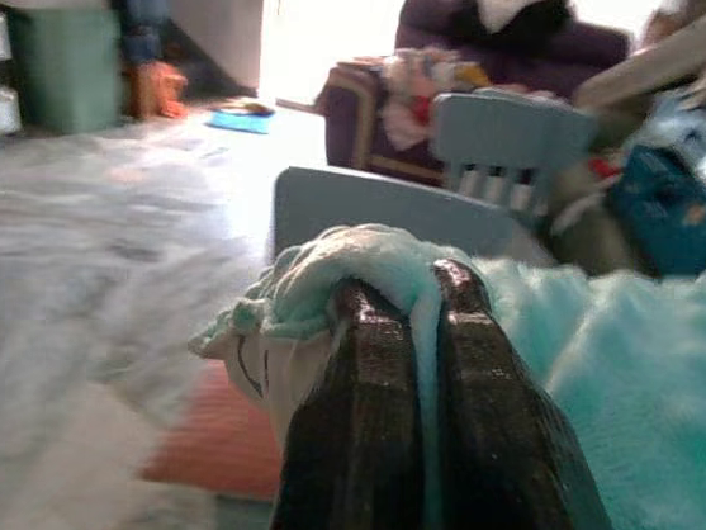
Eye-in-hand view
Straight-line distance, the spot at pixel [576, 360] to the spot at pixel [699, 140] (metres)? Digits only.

1.200

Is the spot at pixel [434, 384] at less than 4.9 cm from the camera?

no

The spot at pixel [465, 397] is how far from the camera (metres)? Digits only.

0.063

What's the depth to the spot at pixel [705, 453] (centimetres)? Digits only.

8.6

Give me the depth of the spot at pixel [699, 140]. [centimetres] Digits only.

104.7

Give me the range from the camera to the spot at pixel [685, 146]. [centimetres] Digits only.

108.7

